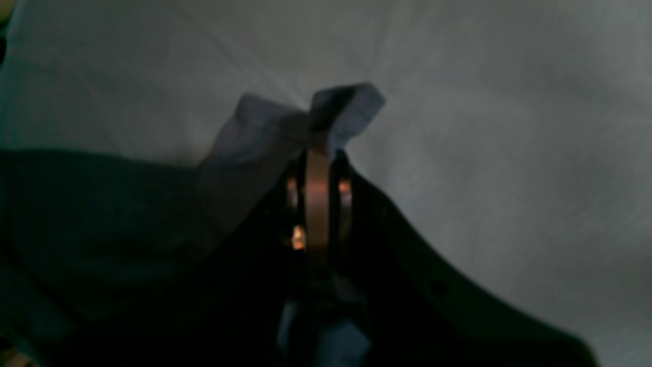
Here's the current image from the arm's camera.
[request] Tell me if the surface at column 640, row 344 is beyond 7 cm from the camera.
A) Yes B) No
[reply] A
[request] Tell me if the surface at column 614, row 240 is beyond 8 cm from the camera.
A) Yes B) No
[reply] A
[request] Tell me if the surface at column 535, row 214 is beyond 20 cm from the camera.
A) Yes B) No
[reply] B
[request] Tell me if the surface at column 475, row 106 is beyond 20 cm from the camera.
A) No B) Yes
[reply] A
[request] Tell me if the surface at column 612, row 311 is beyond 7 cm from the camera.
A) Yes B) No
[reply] A
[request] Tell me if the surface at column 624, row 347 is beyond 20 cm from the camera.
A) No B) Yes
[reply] A
